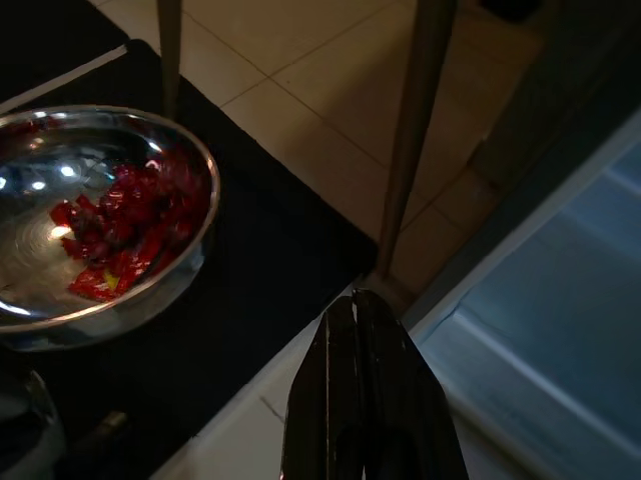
**Need depth of the spot at [295, 429] from the camera.**
It's roughly 6.8 centimeters from the lens.

**Which one is more distant from the lens: the spot at [386, 322] or the spot at [329, 458]?**
The spot at [386, 322] sits farther back.

**please estimate depth for the spot at [438, 417]**
7.0 centimeters, roughly.

**The spot at [452, 462] — depth?**
Close to 6.4 centimeters.

**What's the distance to the spot at [385, 387] from the camera position?**
It's roughly 7.2 centimeters from the lens.

**What's the distance from my viewpoint to the spot at [313, 453]?**
The depth is 6.4 centimeters.

**How distant is the spot at [452, 462] from the spot at [313, 453]?**
~2.2 centimeters

